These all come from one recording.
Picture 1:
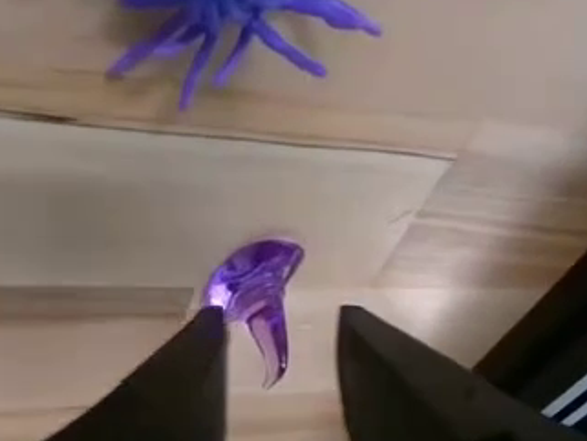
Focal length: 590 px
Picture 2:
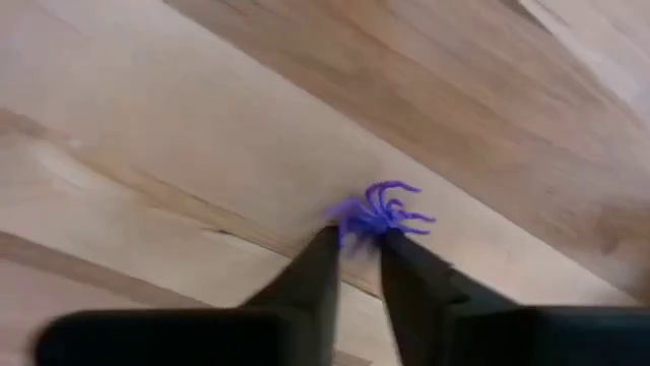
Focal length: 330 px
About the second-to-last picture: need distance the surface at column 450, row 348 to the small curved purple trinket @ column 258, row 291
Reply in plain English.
My estimate is 0.066 m.

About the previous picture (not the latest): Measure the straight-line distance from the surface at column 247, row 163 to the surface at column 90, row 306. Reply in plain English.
About 0.042 m, straight-line.

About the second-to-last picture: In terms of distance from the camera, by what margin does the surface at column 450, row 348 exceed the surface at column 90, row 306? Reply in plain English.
0.045 m, approximately.

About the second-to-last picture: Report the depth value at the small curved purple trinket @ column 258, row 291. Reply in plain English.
Roughly 0.102 m from the viewpoint.

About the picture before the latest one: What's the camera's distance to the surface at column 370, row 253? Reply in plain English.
0.110 m, roughly.

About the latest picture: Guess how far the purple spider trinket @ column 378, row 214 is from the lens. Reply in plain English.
I'd say 0.109 m.

